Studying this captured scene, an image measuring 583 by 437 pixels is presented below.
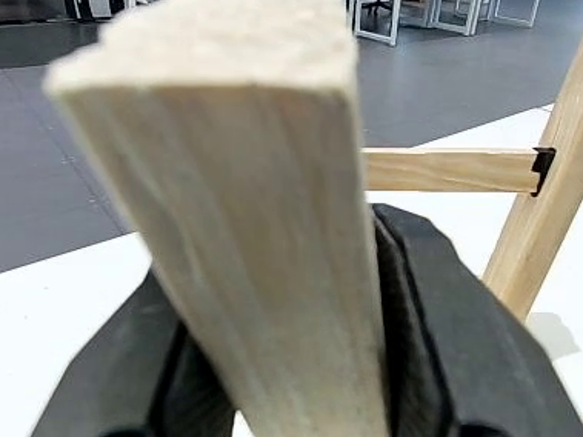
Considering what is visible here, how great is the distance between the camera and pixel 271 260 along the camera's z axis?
5.9 centimetres

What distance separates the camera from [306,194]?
0.055 m

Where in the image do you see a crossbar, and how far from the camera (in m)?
(445, 170), 0.209 m

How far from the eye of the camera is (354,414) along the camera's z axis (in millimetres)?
74

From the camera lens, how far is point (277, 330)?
6.4cm

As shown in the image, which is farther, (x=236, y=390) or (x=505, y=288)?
(x=505, y=288)

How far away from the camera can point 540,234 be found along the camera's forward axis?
206mm

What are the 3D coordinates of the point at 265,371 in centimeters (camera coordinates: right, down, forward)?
(-0.4, 2.2, 6.9)

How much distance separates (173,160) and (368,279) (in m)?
0.028

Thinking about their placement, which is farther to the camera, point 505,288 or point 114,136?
point 505,288

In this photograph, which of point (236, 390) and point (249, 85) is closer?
point (249, 85)

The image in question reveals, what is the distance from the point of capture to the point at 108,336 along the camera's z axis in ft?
0.220

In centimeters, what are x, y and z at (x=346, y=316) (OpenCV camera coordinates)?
(0.8, 1.3, 6.3)

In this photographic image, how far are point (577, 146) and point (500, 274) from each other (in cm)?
7.2

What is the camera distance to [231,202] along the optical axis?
5.6 cm

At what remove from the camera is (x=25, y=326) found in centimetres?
33.2

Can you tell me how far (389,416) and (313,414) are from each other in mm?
13
